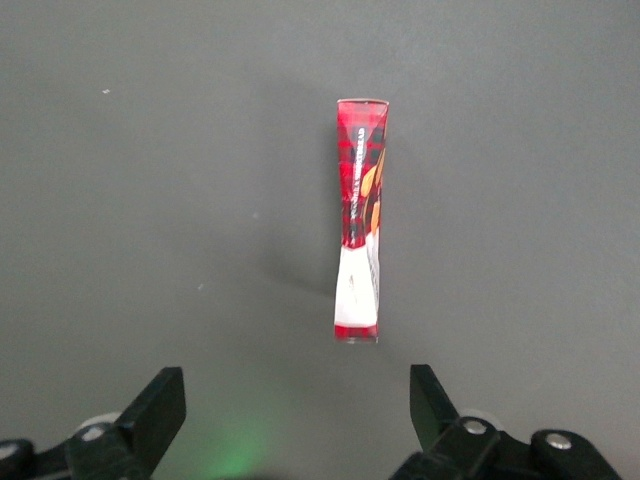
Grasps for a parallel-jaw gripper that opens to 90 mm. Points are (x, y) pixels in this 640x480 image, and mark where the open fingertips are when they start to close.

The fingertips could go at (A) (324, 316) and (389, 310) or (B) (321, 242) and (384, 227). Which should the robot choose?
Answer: B

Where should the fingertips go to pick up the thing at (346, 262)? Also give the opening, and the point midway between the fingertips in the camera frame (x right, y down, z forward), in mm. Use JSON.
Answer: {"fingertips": [[331, 225], [377, 226]], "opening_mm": 41, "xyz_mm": [28, -18, 353]}

